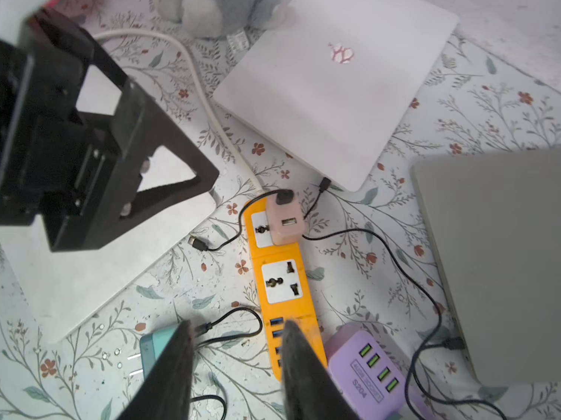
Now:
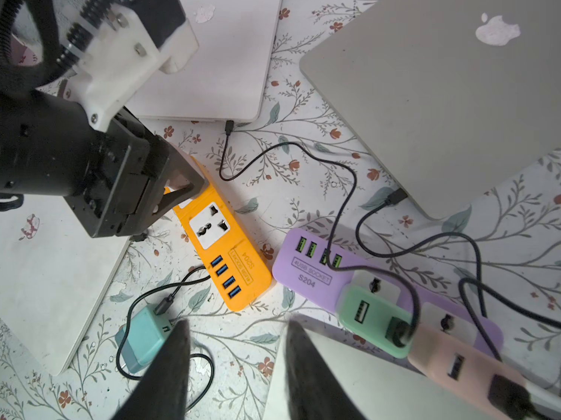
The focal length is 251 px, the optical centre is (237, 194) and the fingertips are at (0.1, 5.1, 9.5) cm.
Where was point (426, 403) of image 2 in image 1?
out of view
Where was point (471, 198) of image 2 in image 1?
[517, 381]
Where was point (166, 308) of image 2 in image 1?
[200, 334]
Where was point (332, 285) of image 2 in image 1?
[381, 404]
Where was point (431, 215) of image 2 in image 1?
[479, 379]
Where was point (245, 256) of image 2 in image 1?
[307, 332]
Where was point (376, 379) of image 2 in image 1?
out of view
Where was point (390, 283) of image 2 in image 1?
out of view
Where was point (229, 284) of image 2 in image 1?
[281, 350]
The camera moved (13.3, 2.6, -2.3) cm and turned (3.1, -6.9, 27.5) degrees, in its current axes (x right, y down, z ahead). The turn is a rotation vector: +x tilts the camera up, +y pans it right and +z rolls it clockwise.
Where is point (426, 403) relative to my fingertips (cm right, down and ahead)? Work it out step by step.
Same point in image 1: out of view, so can't triangulate
Depth ≈ 18.5 cm
Right of the camera ≈ 14.0 cm
Down from the camera ≈ 14.4 cm
Offset = (right, down, depth) - fingertips = (14.0, 14.4, 18.5) - (0.1, 5.1, 9.5) = (13.9, 9.3, 9.0) cm
If I closed now, would that point be between the fingertips? no
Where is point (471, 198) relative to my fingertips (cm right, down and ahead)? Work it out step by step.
Same point in image 1: (517, 381)
Lens distortion: small
Without the rotation = (517, 381) rotated by (-3.1, 6.9, -27.5) degrees = (683, 245)
Disparity in x = 683 - 471 = 212 px
Pixels from centre = 683 - 237 = 446 px
Depth = (focal length * move right - pixels from centre * move ahead) / disparity = (251 * 13.3 - 446 * (-2.3)) / 212 = (3338.3 - (-1025.8)) / 212 = 4364.1 / 212 = 20.6 cm
Right of the camera = (x - centre x) * depth / focal length = (471 - 237) * 20.6 / 251 = 19.2 cm
Down from the camera = (y - centre y) * depth / focal length = (198 - 194) * 20.6 / 251 = 0.3 cm
Offset = (right, down, depth) - fingertips = (19.2, 0.3, 20.6) - (0.1, 5.1, 9.5) = (19.1, -4.8, 11.1) cm
If I closed now, would that point be between the fingertips? no
